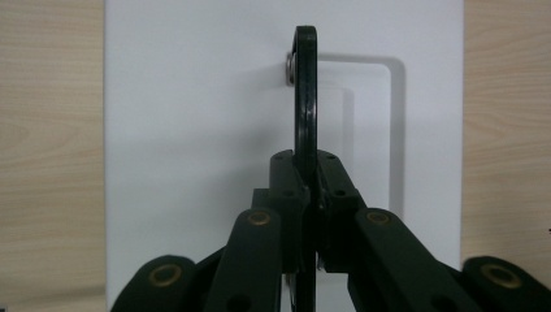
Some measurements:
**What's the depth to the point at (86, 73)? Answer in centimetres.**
approximately 25.9 cm

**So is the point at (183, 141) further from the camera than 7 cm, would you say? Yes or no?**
yes

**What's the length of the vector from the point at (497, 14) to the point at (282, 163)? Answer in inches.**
approximately 15.4 in

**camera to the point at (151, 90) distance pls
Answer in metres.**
approximately 0.166 m

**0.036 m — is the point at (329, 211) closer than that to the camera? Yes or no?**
no

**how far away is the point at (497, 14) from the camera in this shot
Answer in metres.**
approximately 0.335 m

